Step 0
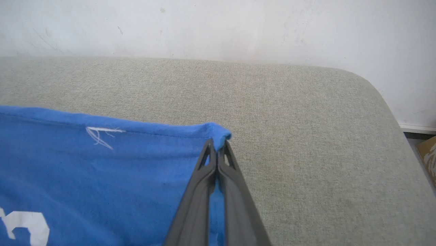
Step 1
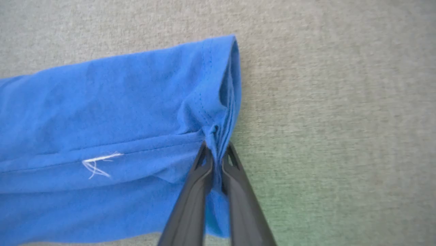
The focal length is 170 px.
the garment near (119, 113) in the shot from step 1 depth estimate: 10 centimetres.
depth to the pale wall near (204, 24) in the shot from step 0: 38 centimetres.
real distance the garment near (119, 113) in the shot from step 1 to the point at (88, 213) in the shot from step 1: 7 centimetres.
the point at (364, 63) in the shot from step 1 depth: 11 centimetres.
